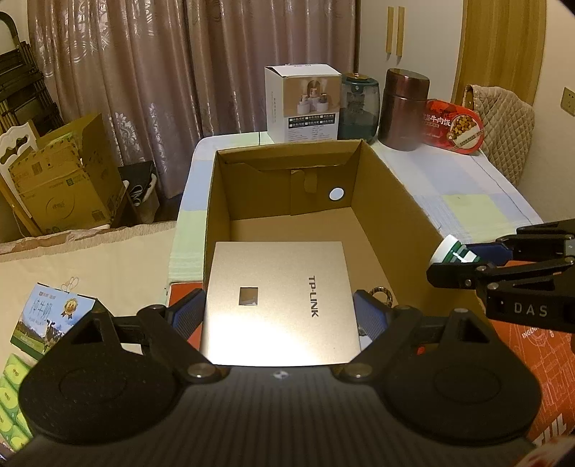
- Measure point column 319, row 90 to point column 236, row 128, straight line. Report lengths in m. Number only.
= 1.027
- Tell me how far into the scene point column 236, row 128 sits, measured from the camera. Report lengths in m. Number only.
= 1.424
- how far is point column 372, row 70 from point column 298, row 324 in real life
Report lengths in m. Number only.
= 1.347
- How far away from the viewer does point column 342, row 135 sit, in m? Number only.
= 0.598
